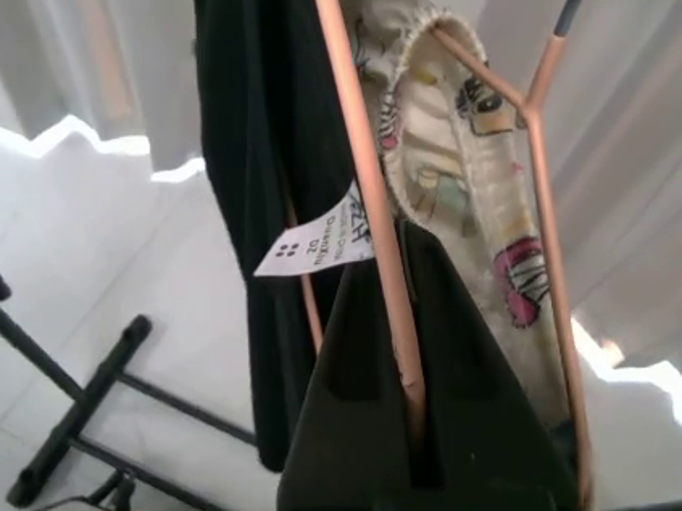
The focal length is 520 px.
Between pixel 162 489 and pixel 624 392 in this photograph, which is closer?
pixel 162 489

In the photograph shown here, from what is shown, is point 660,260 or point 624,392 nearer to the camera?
point 660,260

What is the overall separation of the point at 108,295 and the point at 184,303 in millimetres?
165

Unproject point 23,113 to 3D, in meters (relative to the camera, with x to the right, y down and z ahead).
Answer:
(-0.771, -0.345, 1.259)

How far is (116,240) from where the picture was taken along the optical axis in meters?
1.21

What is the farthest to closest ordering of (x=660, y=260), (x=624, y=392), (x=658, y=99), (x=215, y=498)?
1. (x=624, y=392)
2. (x=215, y=498)
3. (x=660, y=260)
4. (x=658, y=99)

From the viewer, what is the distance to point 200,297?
1.17m

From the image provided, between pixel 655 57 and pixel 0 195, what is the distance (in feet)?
4.40

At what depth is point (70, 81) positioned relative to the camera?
1210 mm

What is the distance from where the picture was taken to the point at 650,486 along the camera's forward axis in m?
1.09

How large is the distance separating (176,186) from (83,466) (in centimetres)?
65.9

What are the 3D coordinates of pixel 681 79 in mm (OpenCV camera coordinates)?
(418, -216, 619)

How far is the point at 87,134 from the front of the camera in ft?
4.39

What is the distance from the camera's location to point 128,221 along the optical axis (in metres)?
1.24

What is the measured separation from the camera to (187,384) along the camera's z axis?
107.8 cm

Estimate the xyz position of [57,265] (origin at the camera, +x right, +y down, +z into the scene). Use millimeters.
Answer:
(-635, 22, 1166)

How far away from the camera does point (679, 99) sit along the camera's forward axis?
63.9 cm

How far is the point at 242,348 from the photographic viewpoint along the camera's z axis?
1131mm

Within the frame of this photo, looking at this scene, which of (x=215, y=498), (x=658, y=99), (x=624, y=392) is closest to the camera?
(x=658, y=99)

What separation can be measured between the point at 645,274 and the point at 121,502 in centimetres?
94.1

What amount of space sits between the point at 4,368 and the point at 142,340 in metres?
0.27

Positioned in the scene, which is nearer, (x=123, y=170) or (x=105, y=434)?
(x=105, y=434)

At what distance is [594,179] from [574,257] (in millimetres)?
214
